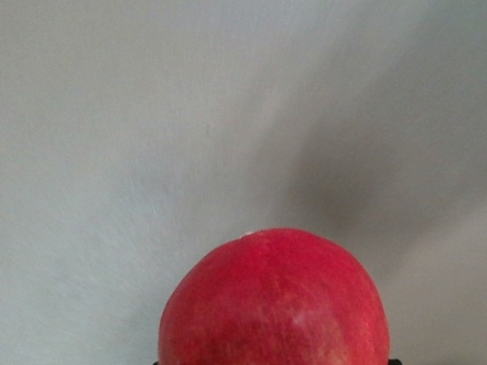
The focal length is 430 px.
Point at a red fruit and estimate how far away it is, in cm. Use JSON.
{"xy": [274, 330], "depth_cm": 11.3}
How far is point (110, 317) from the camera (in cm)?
24.0
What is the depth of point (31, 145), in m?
0.21
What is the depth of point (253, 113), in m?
0.20
